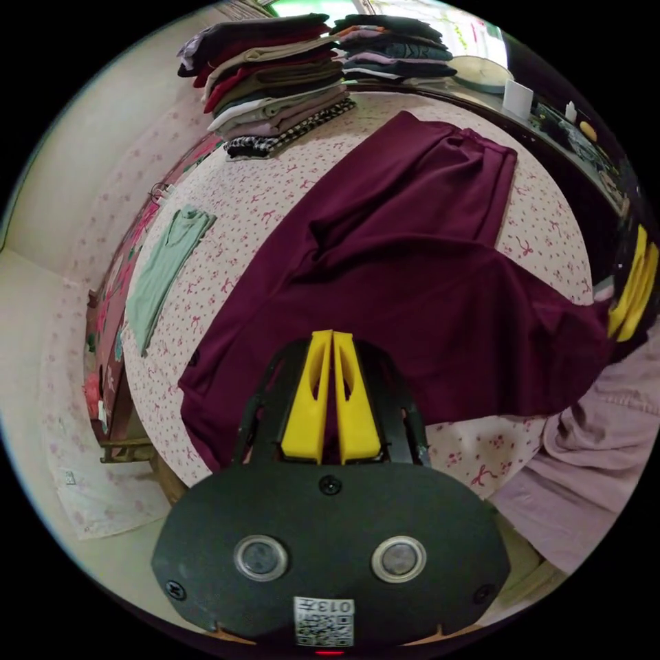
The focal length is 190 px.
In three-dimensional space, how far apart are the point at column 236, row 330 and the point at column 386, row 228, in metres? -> About 0.205 metres.
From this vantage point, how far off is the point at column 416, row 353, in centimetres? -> About 15.8 centimetres.
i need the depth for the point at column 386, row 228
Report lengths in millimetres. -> About 175 millimetres.
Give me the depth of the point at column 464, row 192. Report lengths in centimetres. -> About 16.9 centimetres.
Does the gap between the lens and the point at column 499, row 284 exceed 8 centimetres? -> Yes.
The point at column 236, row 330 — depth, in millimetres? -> About 220 millimetres.
